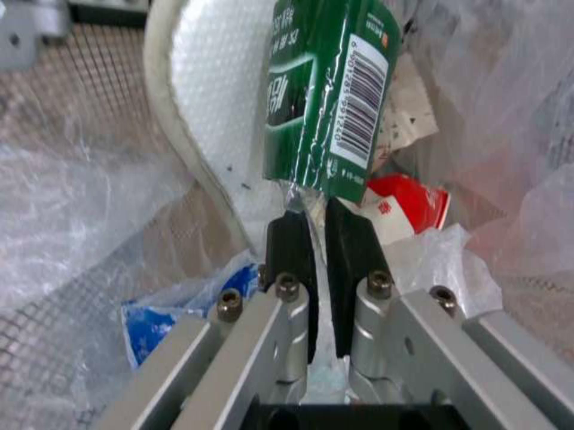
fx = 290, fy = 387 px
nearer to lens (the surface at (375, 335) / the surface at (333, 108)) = surface at (375, 335)
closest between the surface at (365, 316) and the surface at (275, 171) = surface at (365, 316)
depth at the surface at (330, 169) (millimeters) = 117
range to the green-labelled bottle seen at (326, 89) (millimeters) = 112
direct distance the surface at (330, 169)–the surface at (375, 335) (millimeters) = 51
